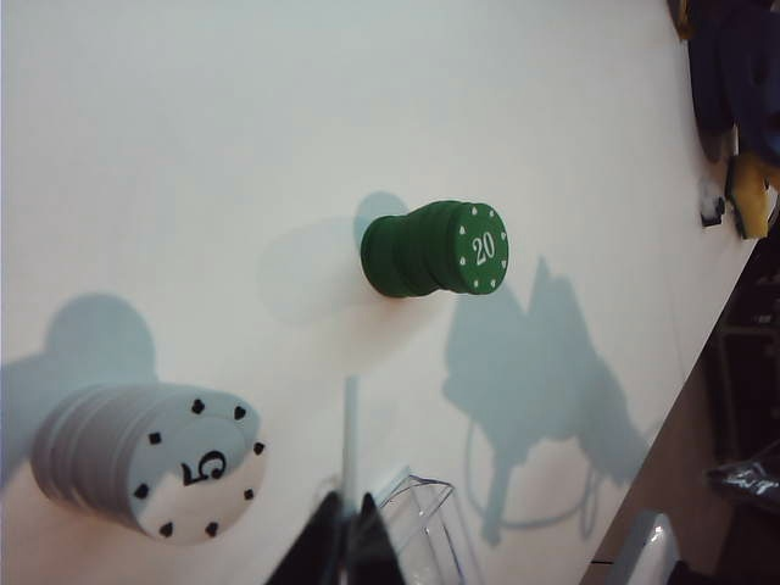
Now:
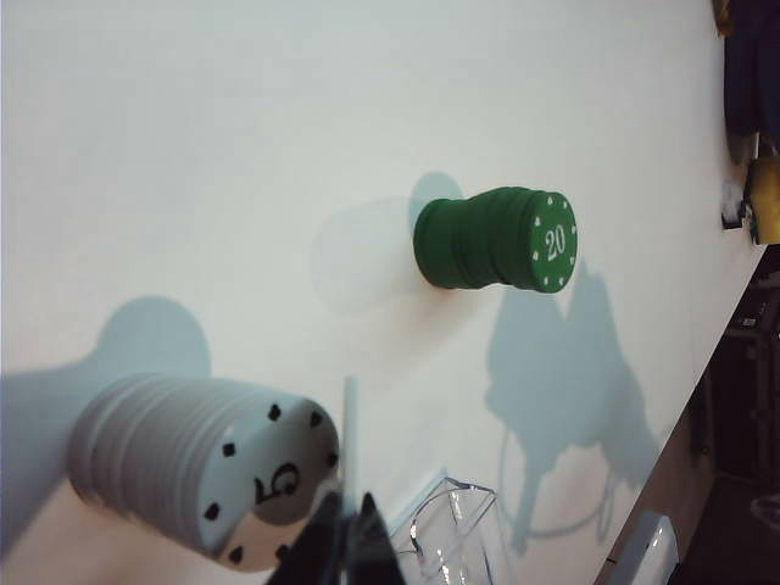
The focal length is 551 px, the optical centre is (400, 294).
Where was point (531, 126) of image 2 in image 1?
[478, 142]
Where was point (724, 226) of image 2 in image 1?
[703, 223]
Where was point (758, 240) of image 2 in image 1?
[745, 235]
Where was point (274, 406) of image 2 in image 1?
[198, 401]
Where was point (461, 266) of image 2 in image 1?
[403, 275]
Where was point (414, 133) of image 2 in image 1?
[355, 157]
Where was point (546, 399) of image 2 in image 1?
[513, 398]
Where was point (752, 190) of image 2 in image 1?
[733, 186]
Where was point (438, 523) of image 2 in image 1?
[402, 516]
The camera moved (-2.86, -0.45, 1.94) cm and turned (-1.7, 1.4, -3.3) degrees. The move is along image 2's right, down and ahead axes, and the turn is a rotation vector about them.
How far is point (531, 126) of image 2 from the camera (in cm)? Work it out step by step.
Match in image 1: (478, 142)
Lens distortion: small
With the camera's turn undone = (478, 142) rotated by (1.7, -1.4, 3.3) degrees = (474, 129)
Parallax in x = 474 − 531 = -57 px
Pixels from centre = 474 − 400 = 74 px
Depth = (focal length × move right − pixels from centre × move ahead) / parallax = (551 × (-2.86) − 74 × 1.94) / (-57) = (-1575.86 − 143.56) / (-57) = -1719.42 / (-57) = 30.2 cm
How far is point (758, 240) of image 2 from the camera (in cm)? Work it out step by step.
Match in image 1: (745, 235)
Lens distortion: small
With the camera's turn undone = (745, 235) rotated by (1.7, -1.4, 3.3) degrees = (731, 239)
Parallax in x = 731 − 758 = -27 px
Pixels from centre = 731 − 400 = 331 px
Depth = (focal length × move right − pixels from centre × move ahead) / parallax = (551 × (-2.86) − 331 × 1.94) / (-27) = (-1575.86 − 642.14) / (-27) = -2218 / (-27) = 82.1 cm
